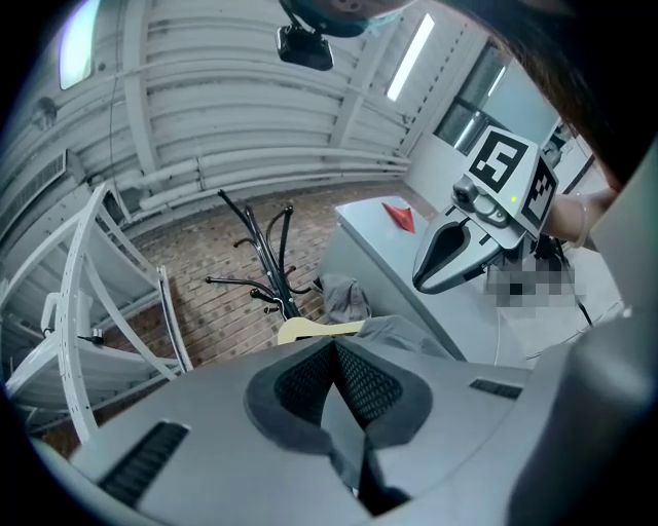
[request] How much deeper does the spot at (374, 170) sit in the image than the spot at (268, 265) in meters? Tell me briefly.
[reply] Something like 1.85 meters.
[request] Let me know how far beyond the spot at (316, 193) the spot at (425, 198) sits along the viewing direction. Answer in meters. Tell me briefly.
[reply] Around 1.13 meters, I think.
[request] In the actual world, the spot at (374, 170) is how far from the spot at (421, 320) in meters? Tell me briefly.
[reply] Just about 2.58 meters.
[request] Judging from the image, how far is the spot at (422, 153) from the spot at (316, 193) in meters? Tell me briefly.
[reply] Straight line: 2.55 meters.
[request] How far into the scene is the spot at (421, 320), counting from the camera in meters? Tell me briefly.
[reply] Roughly 0.43 meters from the viewpoint.
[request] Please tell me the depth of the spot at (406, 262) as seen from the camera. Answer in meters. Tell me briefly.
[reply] The spot at (406, 262) sits about 0.49 meters away.
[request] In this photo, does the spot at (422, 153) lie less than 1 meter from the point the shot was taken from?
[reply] no
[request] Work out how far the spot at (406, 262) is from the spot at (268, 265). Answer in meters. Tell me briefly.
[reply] About 0.45 meters.
